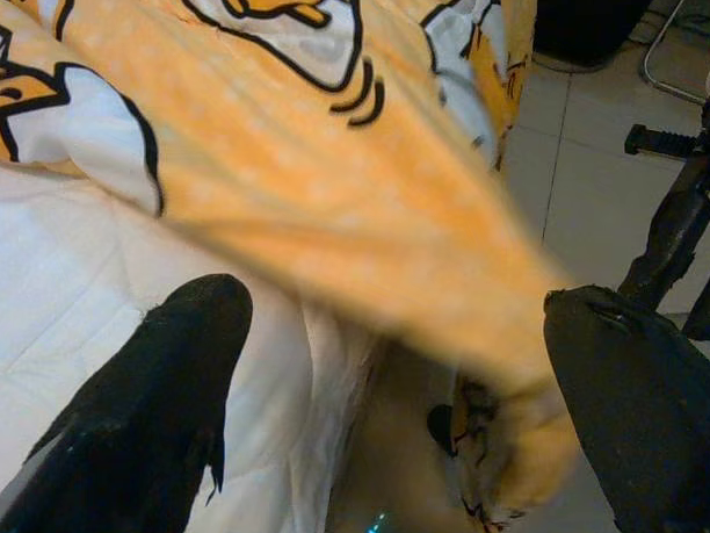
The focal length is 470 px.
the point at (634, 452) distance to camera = 7.2cm
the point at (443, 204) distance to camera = 26.0cm
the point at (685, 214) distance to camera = 26.2cm
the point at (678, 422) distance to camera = 6.4cm
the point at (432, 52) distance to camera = 36.5cm
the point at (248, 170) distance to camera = 26.1cm
